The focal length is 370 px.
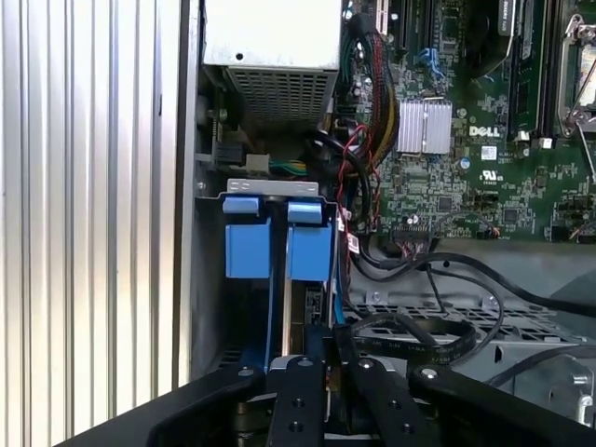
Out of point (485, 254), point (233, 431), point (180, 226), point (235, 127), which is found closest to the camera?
point (233, 431)

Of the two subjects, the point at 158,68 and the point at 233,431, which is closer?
the point at 233,431

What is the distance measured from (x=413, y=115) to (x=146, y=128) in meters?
0.23

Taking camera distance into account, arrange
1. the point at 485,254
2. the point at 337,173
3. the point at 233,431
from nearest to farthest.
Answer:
the point at 233,431
the point at 337,173
the point at 485,254

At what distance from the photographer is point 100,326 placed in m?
0.33

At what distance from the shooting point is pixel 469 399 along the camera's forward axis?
0.291ft

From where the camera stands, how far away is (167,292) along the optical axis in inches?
13.20

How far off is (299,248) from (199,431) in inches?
3.91

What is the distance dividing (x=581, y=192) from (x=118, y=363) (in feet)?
1.45

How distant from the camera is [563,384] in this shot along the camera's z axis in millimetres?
197

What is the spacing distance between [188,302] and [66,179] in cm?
24.1

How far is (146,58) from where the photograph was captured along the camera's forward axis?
1.084 ft

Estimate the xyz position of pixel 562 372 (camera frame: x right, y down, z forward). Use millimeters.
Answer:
(145, 78, 199)

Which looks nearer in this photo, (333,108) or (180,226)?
(180,226)

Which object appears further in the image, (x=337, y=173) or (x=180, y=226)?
(x=337, y=173)

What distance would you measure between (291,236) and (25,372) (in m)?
0.32

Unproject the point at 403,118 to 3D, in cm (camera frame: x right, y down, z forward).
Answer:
(8.9, -9.2, 30.7)

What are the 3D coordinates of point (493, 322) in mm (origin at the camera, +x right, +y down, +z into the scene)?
(153, 73, 285)

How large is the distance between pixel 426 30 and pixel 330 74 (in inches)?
7.42

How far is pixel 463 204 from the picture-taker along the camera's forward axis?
319 millimetres

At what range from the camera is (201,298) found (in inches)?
7.66

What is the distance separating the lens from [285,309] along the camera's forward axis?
18.0 centimetres

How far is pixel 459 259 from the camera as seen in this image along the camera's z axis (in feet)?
1.07
